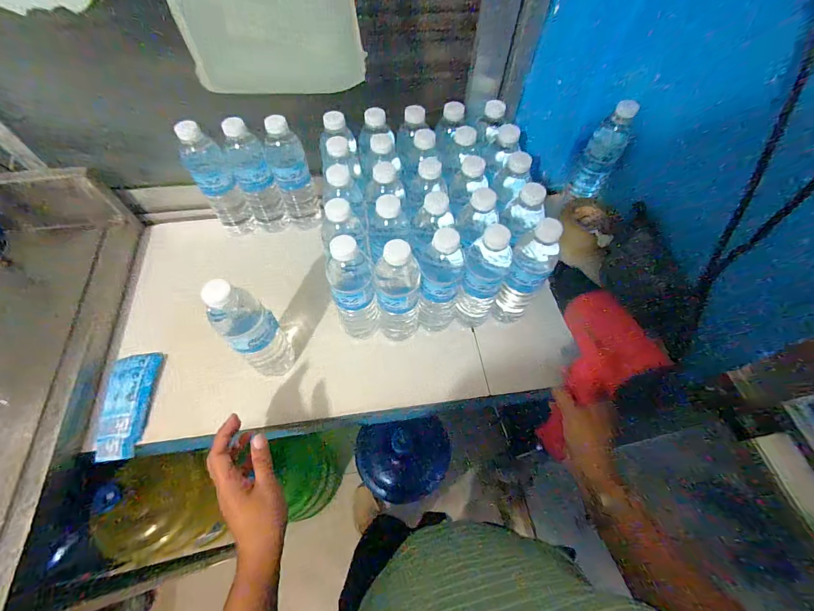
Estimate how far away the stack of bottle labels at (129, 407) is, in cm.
50.4
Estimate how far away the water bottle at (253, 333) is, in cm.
45.8
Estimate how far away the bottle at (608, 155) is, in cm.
60.9
